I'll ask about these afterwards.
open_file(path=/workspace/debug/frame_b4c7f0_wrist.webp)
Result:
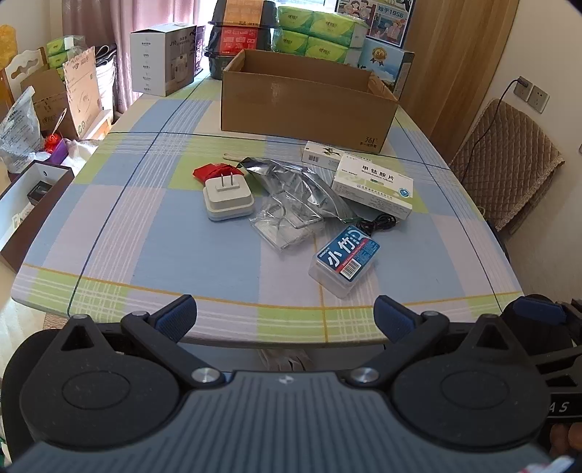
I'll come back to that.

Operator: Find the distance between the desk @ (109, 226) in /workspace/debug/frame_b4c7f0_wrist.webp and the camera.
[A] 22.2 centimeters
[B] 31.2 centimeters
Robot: B
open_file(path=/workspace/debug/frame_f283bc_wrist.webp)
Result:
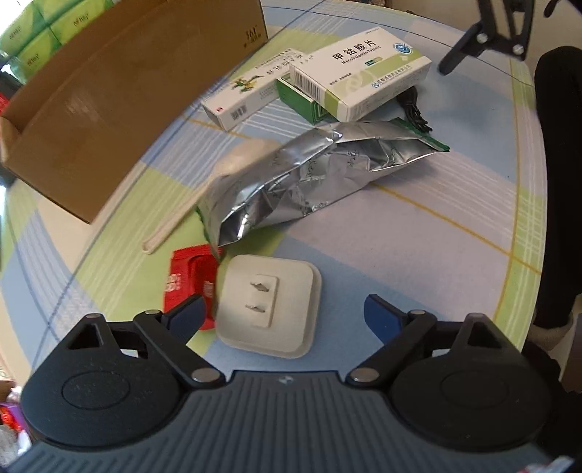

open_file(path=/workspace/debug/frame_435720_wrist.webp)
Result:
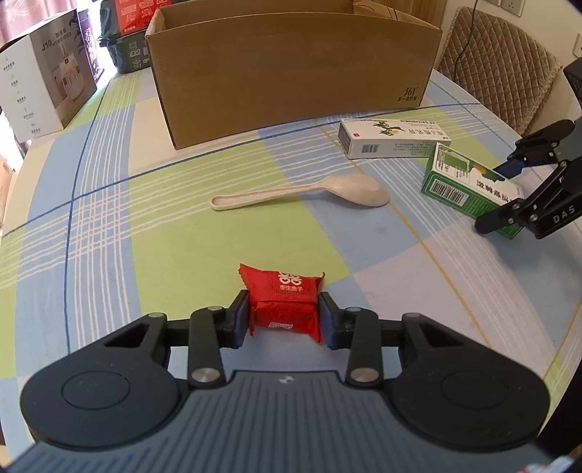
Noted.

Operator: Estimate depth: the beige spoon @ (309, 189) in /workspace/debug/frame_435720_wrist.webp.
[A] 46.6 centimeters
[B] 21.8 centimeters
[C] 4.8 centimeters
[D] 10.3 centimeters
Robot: B
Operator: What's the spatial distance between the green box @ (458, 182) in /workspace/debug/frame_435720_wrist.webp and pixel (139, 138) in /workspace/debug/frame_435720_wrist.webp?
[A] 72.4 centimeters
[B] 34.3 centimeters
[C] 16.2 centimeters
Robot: B
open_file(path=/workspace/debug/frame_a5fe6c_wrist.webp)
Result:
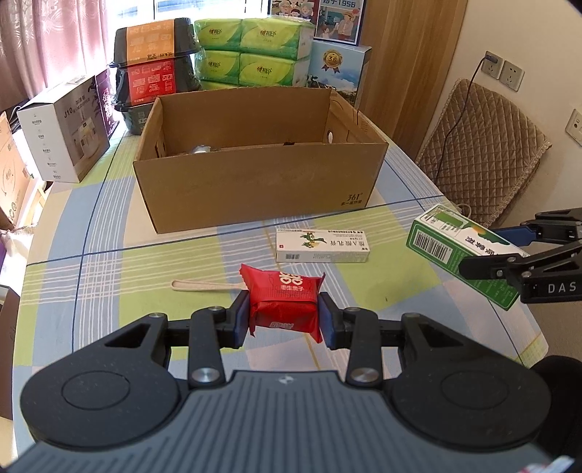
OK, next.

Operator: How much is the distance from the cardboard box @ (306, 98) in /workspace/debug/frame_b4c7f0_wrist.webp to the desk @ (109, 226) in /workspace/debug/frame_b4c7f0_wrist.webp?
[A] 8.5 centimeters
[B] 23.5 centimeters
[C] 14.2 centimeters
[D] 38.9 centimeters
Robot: D
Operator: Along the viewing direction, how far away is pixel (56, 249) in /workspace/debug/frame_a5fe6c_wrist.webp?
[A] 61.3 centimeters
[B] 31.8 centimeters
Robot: B
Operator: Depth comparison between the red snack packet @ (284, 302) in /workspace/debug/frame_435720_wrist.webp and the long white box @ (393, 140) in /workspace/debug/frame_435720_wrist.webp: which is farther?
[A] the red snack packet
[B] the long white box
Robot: B
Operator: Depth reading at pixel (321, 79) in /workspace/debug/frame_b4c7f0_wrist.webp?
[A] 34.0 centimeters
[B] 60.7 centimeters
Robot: B
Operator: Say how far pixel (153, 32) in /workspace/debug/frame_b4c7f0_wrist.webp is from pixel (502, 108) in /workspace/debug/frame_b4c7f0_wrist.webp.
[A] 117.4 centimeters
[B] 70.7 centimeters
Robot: A
